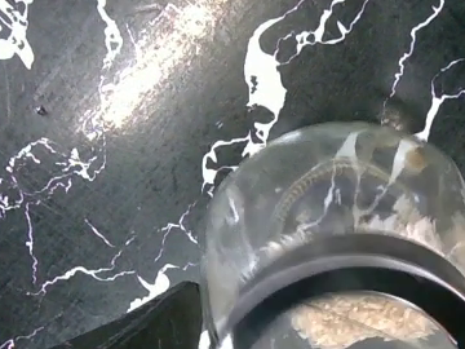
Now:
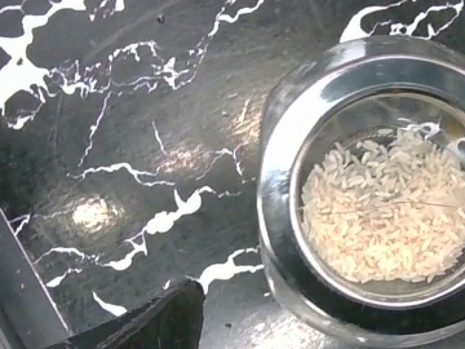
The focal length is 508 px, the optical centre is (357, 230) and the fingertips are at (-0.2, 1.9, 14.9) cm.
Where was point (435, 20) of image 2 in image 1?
[344, 13]
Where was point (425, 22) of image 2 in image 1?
[333, 20]
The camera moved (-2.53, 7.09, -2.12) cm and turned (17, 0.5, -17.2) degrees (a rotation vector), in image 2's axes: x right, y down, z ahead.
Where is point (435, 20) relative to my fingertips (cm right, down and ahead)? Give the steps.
In image 1: (344, 13)
Lens distortion: small
Without the rotation = (344, 13) rotated by (-17, -0.5, 17.2) degrees = (379, 178)
Parallax in y = 178 − 20 = 158 px
Pixels from centre = 178 − 230 = -52 px
Depth = (focal length × move down − pixels from centre × move ahead) ÷ parallax = (508 × 7.09 − (-52) × (-2.12)) ÷ 158 = (3601.72 − 110.24) ÷ 158 = 3491.48 ÷ 158 = 22.1 cm
Right of the camera = (x − centre x) × depth ÷ focal length = (435 − 357) × 22.1 ÷ 508 = 3.4 cm
Down from the camera = (y − centre y) × depth ÷ focal length = (20 − 230) × 22.1 ÷ 508 = -9.1 cm
Offset = (right, down, depth) − fingertips = (3.4, -9.1, 22.1) − (-0.2, 1.9, 14.9) = (3.6, -11.0, 7.2) cm
Would the fingertips close on that exact spot? no
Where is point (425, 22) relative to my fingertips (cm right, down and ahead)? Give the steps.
In image 1: (333, 20)
Lens distortion: small
Without the rotation = (333, 20) rotated by (-17, -0.5, 17.2) degrees = (368, 181)
Parallax in y = 181 − 22 = 159 px
Pixels from centre = 181 − 230 = -49 px
Depth = (focal length × move down − pixels from centre × move ahead) ÷ parallax = (508 × 7.09 − (-49) × (-2.12)) ÷ 159 = (3601.72 − 103.88) ÷ 159 = 3497.84 ÷ 159 = 22.0 cm
Right of the camera = (x − centre x) × depth ÷ focal length = (425 − 357) × 22.0 ÷ 508 = 2.9 cm
Down from the camera = (y − centre y) × depth ÷ focal length = (22 − 230) × 22.0 ÷ 508 = -9.0 cm
Offset = (right, down, depth) − fingertips = (2.9, -9.0, 22.0) − (-0.2, 1.9, 14.9) = (3.1, -10.9, 7.1) cm
Would the fingertips close on that exact spot? no
